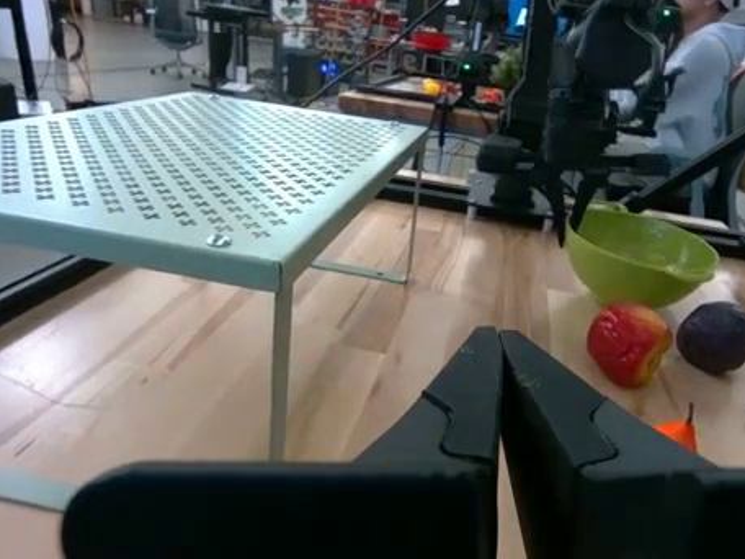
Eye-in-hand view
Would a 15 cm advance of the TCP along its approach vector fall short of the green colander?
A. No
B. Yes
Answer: B
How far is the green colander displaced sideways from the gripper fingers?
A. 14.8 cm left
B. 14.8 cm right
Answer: B
